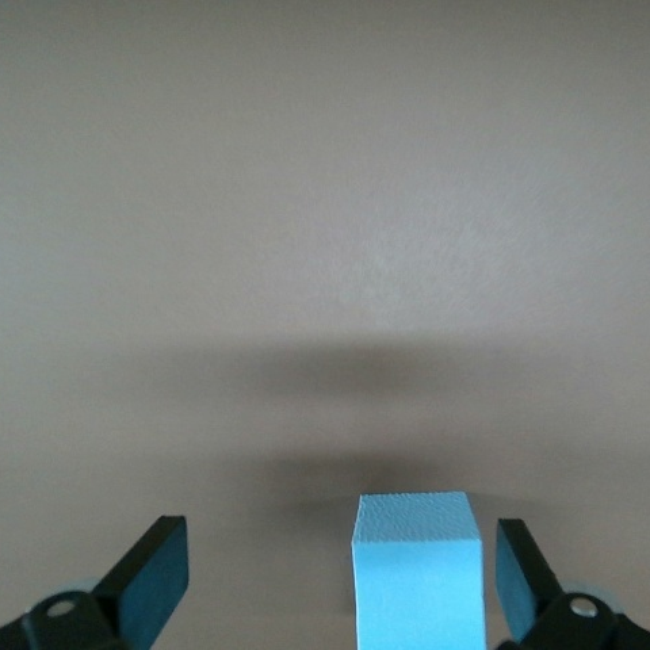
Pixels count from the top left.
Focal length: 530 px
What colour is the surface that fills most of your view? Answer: Greyish beige
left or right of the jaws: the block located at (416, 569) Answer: Right.
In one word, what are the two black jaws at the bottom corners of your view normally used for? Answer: Gripping
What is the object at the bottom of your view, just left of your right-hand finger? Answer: It is a light blue block with a textured top.
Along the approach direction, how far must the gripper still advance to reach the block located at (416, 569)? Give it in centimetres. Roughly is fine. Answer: 7 centimeters.
